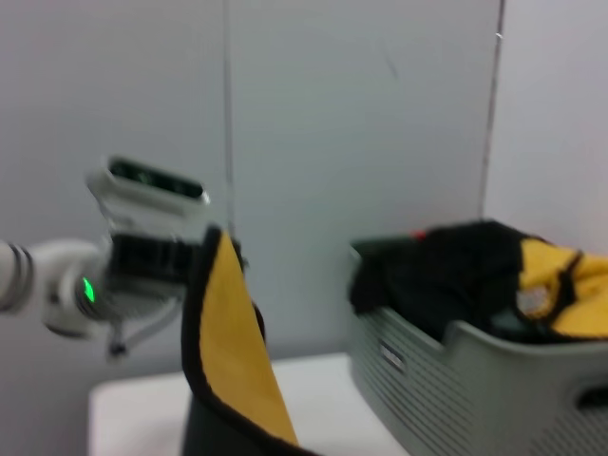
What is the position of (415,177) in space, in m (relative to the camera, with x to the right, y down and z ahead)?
(0.165, -0.083, 0.899)

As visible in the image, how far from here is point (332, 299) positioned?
3.021 feet

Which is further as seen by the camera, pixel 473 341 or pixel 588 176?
pixel 588 176

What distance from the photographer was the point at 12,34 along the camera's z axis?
0.679 m

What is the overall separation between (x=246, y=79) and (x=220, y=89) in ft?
0.123

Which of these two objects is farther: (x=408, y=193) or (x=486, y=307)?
(x=408, y=193)

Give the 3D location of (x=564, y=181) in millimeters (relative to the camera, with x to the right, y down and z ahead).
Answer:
(338, -64, 770)

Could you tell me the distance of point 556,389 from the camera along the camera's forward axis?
0.515m

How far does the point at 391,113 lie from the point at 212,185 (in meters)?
0.286

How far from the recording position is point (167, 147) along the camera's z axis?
0.775m

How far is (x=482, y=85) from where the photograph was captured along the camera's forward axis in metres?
0.883

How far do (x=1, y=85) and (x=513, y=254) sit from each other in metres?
0.651

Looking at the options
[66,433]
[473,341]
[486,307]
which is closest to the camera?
[473,341]

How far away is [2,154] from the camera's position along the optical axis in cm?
71.4

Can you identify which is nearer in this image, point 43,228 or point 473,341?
point 473,341

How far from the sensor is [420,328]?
0.619m

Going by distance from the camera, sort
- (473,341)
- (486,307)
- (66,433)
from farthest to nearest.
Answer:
(66,433) → (486,307) → (473,341)

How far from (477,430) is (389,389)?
0.507 feet

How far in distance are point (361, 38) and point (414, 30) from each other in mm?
82

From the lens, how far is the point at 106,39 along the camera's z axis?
0.712 meters

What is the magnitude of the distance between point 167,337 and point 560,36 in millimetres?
680

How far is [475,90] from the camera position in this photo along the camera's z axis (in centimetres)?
88.3

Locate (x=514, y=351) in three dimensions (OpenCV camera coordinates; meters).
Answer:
(0.175, 0.104, 0.497)
